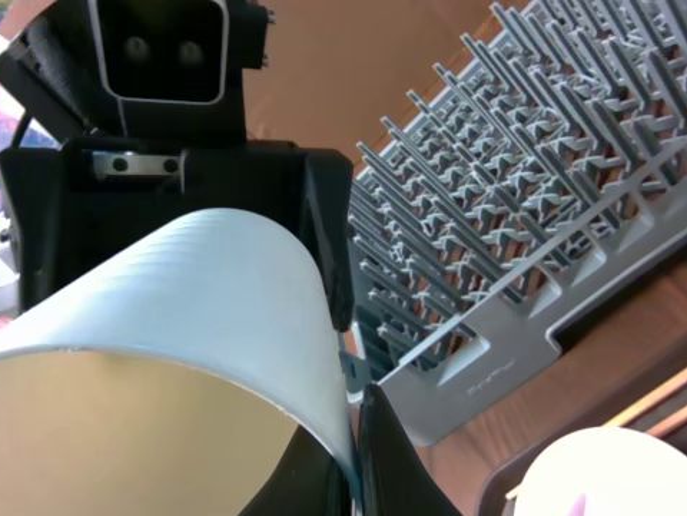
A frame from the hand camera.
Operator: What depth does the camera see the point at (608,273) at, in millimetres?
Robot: It's roughly 345 millimetres from the lens.
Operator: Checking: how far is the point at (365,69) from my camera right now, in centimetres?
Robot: 79.4 centimetres, roughly.
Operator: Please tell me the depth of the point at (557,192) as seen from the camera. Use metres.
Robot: It's about 0.471 metres away.
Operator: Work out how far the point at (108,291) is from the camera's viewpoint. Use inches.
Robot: Close to 3.3 inches.
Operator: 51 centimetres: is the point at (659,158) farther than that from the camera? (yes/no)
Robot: No.
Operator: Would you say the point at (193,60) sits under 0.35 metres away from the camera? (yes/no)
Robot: Yes.
